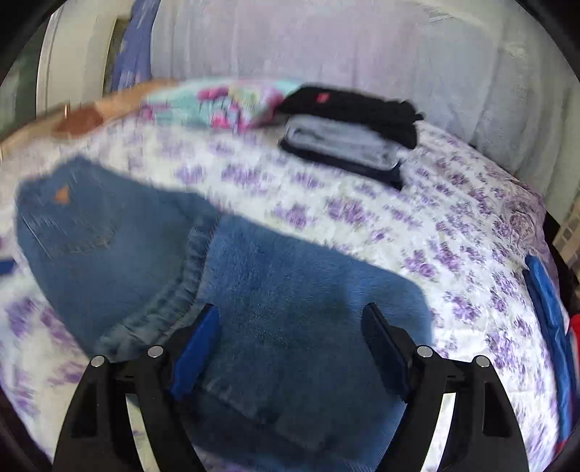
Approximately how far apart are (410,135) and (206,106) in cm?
48.0

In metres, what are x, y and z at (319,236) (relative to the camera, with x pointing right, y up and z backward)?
(0.032, 0.013, -0.254)

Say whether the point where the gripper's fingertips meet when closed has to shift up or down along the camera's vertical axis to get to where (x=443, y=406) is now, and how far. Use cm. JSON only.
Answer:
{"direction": "down", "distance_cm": 9.1}

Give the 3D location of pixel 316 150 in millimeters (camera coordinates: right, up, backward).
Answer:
(50, 191, -410)

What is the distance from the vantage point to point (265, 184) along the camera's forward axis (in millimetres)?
324

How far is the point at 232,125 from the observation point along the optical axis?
0.450 m

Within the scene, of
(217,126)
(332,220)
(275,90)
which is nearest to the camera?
(332,220)

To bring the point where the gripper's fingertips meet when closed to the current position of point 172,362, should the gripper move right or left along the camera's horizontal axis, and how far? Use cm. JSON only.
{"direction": "left", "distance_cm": 4.4}

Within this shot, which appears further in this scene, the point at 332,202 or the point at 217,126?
the point at 217,126

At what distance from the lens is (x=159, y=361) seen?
2.45 inches

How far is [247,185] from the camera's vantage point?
0.311 metres

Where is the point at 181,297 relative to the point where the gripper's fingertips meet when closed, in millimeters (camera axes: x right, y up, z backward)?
(-76, 3, -8)

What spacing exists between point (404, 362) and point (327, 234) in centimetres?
20.0

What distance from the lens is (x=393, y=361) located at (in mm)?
73

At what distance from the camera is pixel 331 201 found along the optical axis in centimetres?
32.0

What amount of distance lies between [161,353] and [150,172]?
30.9 cm

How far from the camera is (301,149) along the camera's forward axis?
41.7 cm

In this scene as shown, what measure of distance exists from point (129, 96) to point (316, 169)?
80.5 cm

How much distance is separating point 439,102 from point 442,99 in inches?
0.71

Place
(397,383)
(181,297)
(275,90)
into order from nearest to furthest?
(397,383), (181,297), (275,90)

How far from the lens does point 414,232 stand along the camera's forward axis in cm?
29.8

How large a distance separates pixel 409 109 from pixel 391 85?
35.1 centimetres

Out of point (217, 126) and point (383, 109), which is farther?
point (217, 126)

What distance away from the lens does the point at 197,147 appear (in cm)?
36.7

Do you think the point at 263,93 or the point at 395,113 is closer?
the point at 395,113

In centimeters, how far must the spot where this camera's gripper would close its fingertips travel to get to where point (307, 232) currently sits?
13.8

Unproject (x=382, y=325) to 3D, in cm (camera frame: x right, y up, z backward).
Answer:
(4.2, -3.6, -9.2)
